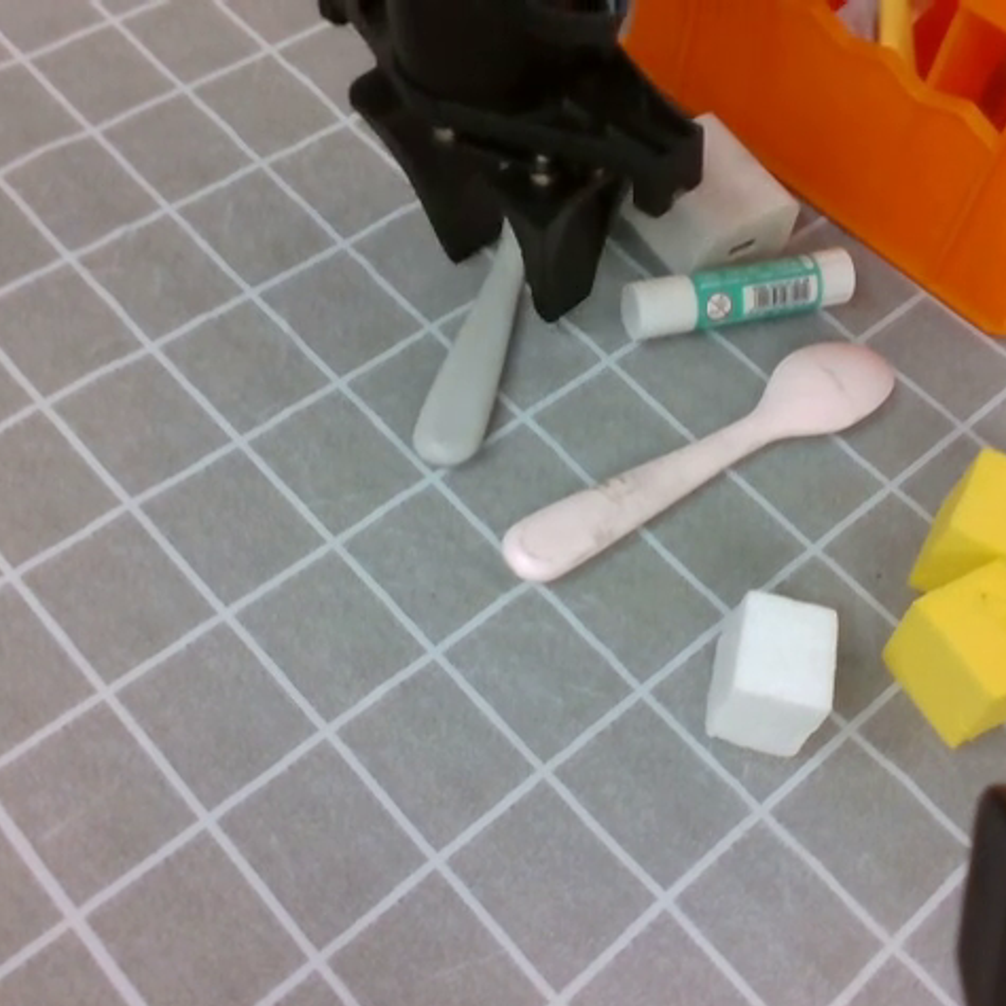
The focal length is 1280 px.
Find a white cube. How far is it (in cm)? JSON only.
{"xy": [774, 678], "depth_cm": 35.1}
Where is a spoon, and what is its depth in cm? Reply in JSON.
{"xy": [824, 386], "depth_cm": 44.2}
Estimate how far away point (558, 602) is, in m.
0.40
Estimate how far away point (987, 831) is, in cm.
11.1
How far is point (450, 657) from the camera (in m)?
0.39
